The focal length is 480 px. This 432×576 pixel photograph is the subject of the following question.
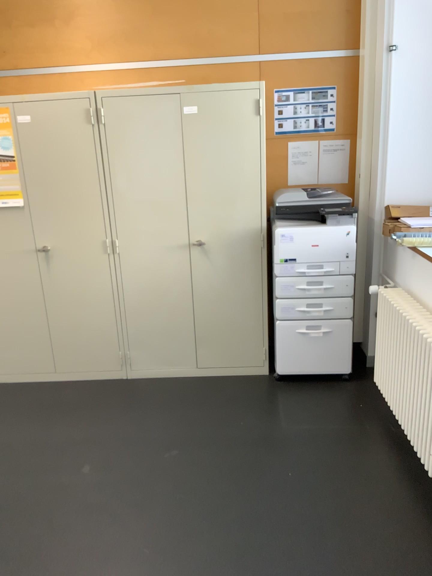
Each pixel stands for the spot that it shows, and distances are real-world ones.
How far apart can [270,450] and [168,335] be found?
1113 mm

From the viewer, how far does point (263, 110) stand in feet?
9.48

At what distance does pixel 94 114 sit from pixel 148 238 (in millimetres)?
813

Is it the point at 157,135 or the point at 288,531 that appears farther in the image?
the point at 157,135

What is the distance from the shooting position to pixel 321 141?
3.39 metres

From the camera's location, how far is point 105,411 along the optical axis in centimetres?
297

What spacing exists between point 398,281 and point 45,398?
7.79ft

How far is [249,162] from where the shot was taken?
297cm

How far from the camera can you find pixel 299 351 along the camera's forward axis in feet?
10.4

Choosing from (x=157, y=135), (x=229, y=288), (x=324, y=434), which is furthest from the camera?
(x=229, y=288)

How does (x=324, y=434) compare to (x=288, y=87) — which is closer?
(x=324, y=434)

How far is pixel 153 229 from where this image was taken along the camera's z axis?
10.2 ft

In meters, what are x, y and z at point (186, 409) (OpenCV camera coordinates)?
(-0.17, 0.78, 2.96)

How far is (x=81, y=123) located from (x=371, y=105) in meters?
1.81

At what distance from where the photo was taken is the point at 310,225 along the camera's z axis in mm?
3012

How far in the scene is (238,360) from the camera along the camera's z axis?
335 centimetres

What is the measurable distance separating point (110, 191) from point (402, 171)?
184 centimetres

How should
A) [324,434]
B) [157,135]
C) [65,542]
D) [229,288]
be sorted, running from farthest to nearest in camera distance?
[229,288]
[157,135]
[324,434]
[65,542]

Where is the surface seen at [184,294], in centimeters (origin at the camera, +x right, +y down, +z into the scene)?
(-20, 9, 322)

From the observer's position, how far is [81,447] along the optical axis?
2.62 meters

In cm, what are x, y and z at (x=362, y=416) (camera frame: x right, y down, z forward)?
(85, 78, 279)

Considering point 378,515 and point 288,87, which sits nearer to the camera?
point 378,515

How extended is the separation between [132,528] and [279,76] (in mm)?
2868
